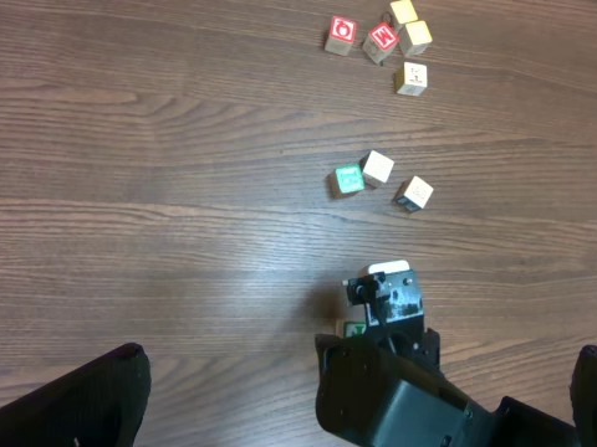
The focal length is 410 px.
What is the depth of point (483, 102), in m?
0.571
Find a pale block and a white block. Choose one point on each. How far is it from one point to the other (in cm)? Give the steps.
Pale block: at (416, 32), depth ≈ 51.7 cm
White block: at (412, 73), depth ≈ 50.7 cm
Gap in the image plane ≈ 5.7 cm
Depth gap = 51.7 - 50.7 = 1.0 cm
Straight-line distance = √(gap in the image plane² + depth gap²) = √(5.7² + 1.0²) = 5.8 cm
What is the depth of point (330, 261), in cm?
47.4
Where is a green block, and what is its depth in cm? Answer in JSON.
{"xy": [348, 175], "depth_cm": 46.2}
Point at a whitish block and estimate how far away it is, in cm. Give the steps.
Position in the image: (416, 191)
Edge pixels: (406, 207), (423, 181)
Apparent size = √((423 - 406)² + (207 - 181)²) = 31 px
True size ≈ 3.7 cm
Depth = focal length × true size / apparent size = 410 × 3.7 / 31 = 48.9 cm
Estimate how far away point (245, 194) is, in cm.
45.6
